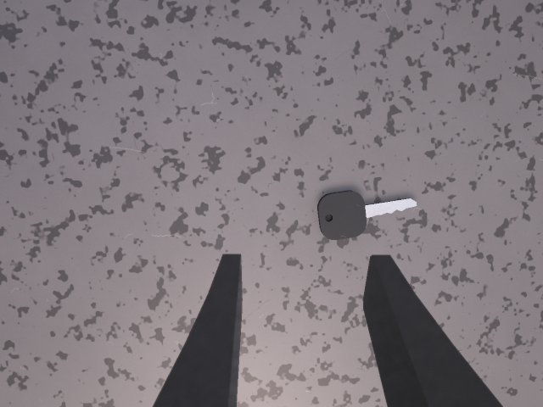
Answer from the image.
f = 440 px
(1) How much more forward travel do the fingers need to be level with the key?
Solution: 110 mm.
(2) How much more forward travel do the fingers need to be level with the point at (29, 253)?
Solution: 93 mm.
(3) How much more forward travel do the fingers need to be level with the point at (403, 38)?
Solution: 150 mm.
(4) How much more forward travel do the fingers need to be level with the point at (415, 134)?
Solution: 132 mm.
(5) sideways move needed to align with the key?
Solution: Maybe 36 mm right.
